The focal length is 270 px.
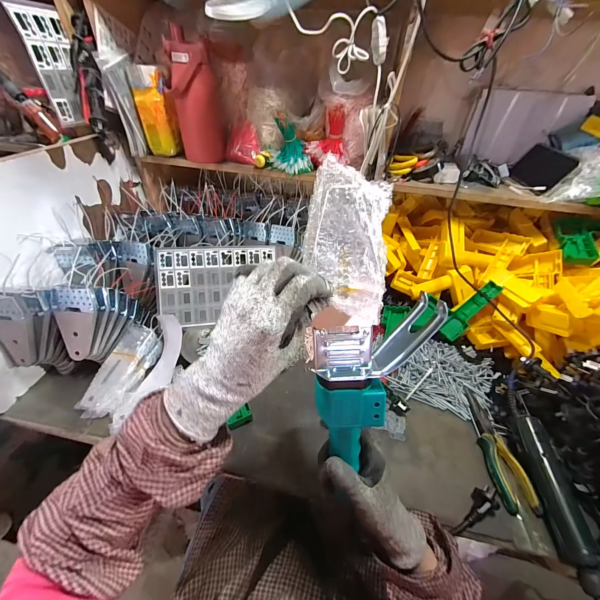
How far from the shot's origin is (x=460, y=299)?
64.0 centimetres

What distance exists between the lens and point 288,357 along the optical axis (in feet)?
0.770

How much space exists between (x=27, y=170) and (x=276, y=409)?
60.5 centimetres

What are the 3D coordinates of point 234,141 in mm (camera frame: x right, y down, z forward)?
(-159, -386, 664)

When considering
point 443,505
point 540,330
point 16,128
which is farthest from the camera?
point 16,128

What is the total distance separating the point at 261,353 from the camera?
21.0cm

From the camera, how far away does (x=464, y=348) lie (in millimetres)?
588

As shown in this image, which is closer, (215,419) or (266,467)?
(215,419)

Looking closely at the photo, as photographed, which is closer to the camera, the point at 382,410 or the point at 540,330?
the point at 382,410

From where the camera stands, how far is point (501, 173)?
0.612m

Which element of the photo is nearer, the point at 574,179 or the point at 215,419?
the point at 215,419

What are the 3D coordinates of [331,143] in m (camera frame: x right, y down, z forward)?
(0.072, -0.353, 0.615)

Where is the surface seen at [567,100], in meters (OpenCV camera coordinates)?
(0.577, -0.430, 0.588)

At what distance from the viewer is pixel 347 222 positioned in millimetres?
238

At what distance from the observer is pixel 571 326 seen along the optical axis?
0.472 metres

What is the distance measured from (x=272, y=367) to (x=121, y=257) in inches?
21.93

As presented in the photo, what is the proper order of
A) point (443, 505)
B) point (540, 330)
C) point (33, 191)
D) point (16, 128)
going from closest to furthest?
point (443, 505) → point (33, 191) → point (540, 330) → point (16, 128)

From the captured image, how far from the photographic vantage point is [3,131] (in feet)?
2.437

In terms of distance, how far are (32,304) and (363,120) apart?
2.240 feet

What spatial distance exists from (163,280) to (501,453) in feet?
2.360

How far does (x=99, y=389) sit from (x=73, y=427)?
0.239ft

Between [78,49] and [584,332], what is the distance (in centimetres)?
105.8

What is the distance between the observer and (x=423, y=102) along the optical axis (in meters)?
0.688
